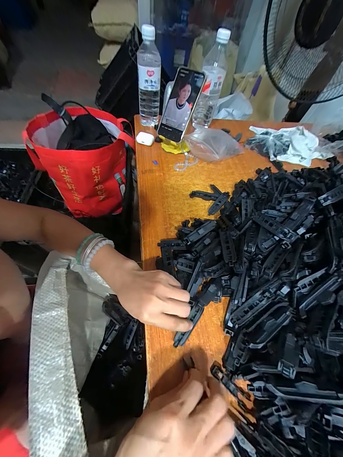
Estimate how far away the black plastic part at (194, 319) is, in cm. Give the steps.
Endpoints: (200, 304), (175, 347)
True span ≈ 7.3 cm
Span in the image = √((200 − 175)² + (347 − 304)²) = 50 px
Focal length ≈ 160 px
Depth = focal length × true span ÷ span in the image = 160 × 7.3 ÷ 50 = 23.4 cm
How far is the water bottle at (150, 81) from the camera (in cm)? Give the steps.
Endpoints: (149, 24), (148, 126)
True span ≈ 28.6 cm
Span in the image = √((149 − 148)² + (126 − 24)²) = 102 px
Depth = focal length × true span ÷ span in the image = 160 × 28.6 ÷ 102 = 44.9 cm
